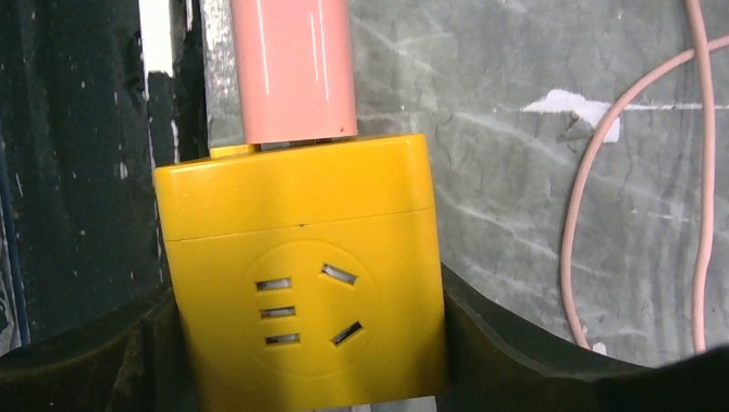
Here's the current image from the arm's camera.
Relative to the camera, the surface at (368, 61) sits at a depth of 6 inches.
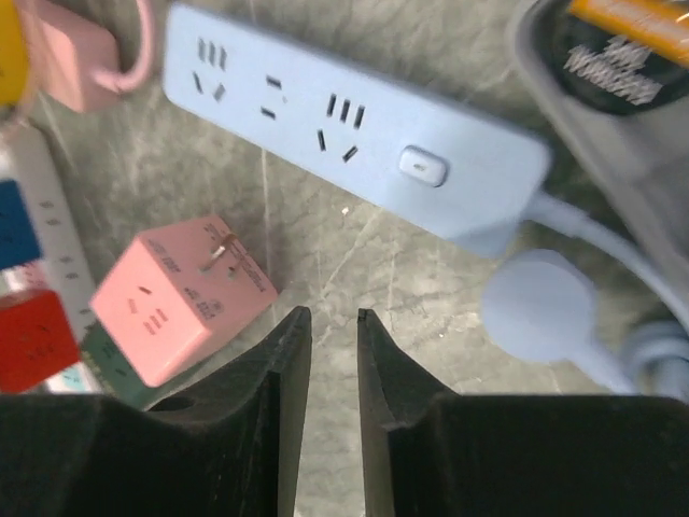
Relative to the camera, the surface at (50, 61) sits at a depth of 10 inches.
